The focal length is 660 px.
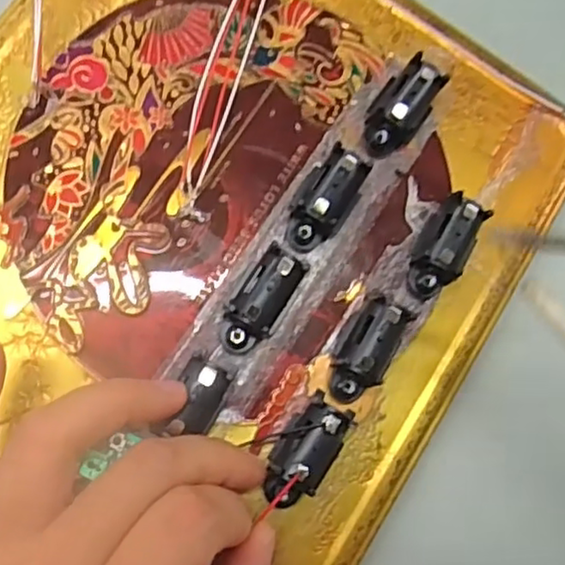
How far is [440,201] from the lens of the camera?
230mm

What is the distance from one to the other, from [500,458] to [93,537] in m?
0.143

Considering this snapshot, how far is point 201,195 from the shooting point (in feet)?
0.714

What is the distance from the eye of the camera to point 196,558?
0.150 meters

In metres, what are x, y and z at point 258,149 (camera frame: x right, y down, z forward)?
(-0.008, -0.044, 0.224)

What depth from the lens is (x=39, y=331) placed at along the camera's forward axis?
8.02 inches

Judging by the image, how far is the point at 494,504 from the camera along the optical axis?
228mm

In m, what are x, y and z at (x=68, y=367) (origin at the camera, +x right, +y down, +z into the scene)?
(-0.066, 0.026, 0.202)

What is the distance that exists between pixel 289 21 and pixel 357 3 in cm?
2.7

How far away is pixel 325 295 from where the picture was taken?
0.218m

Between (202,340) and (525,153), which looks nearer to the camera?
(202,340)

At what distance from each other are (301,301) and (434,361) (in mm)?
49

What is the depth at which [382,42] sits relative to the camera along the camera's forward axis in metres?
0.239

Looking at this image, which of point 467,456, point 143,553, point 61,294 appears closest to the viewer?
point 143,553

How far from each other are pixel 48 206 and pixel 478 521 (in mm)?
178

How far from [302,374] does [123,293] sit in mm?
62

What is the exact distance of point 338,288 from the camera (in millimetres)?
219

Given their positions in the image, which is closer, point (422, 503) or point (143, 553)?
point (143, 553)

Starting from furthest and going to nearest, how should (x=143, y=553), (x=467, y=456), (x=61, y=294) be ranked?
(x=467, y=456) → (x=61, y=294) → (x=143, y=553)

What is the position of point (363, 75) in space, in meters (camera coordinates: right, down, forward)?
(0.028, -0.073, 0.235)

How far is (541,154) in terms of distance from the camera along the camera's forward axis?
24.1 cm

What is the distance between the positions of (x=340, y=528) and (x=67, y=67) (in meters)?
0.172

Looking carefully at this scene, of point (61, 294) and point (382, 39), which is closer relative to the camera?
point (61, 294)
